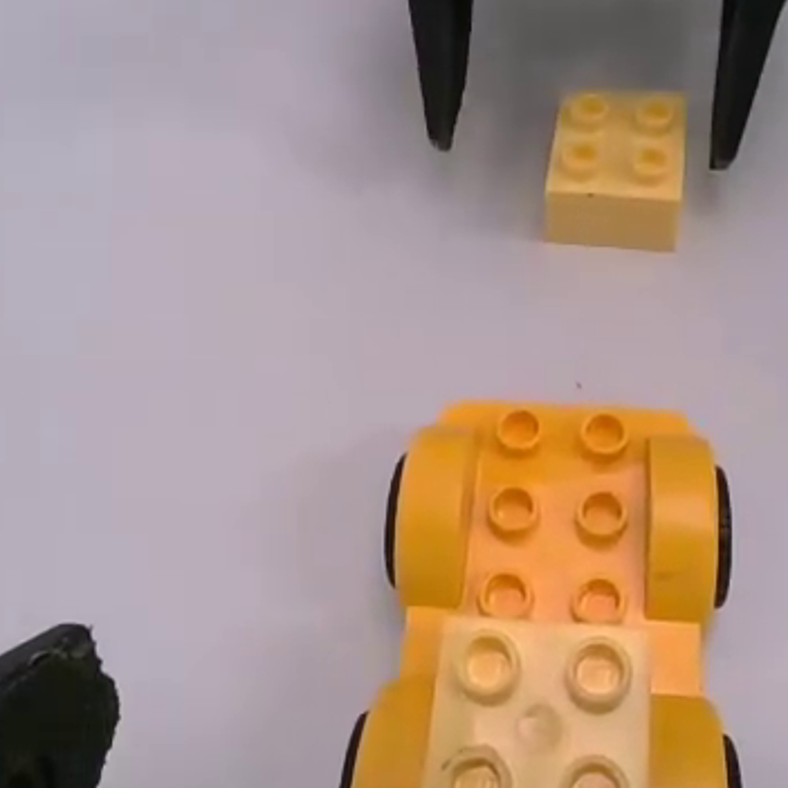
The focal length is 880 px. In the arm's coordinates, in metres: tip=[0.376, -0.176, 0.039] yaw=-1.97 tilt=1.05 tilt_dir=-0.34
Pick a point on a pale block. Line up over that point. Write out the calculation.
Pale block: pixel (535, 771)
Going straight down, the gripper lands at: (559, 741)
Gap right in the image ≈ -0.003 m
Gap up in the image ≈ -0.003 m
Image right, in the arm's axes = (cos(yaw), sin(yaw)) = (cos(-1.97), sin(-1.97)) = (-0.389, -0.921)
Image up, in the arm's axes = (-sin(yaw), cos(yaw)) = (0.921, -0.389)
Move = gap right · image right + gap up · image up = -0.003 · (-0.389, -0.921) + (-0.003) · (0.921, -0.389) = (-0.002, 0.004) m
Goal = tip + move = (0.376, -0.176) + (-0.002, 0.004) = (0.374, -0.172) m
Distance to move = √((-0.002)² + 0.004²) = 0.004 m
Lined up to begin with (within 0.02 m)? 0.004 < 0.02, so yes
